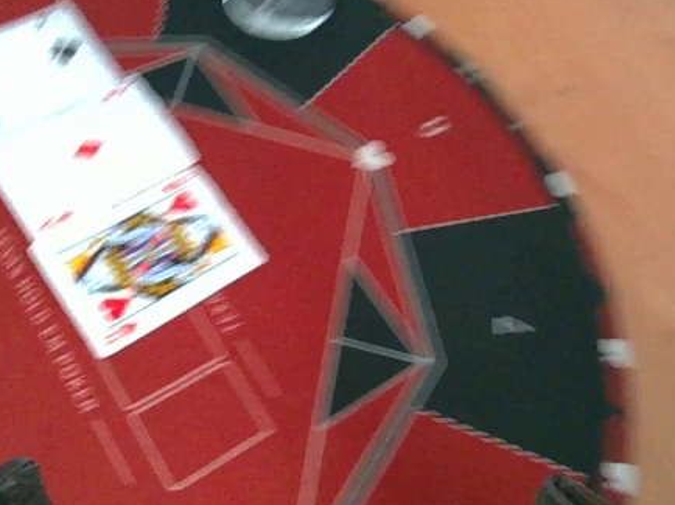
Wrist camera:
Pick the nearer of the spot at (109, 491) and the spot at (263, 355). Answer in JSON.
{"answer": "spot at (109, 491)"}
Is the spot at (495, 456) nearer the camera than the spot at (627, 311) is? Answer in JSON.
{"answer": true}
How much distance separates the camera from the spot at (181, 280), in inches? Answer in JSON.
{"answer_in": 10.7}
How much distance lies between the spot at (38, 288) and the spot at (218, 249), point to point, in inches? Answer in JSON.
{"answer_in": 3.2}
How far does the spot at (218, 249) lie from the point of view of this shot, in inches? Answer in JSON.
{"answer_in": 11.1}
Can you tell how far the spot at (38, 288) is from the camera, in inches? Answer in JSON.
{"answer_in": 10.0}
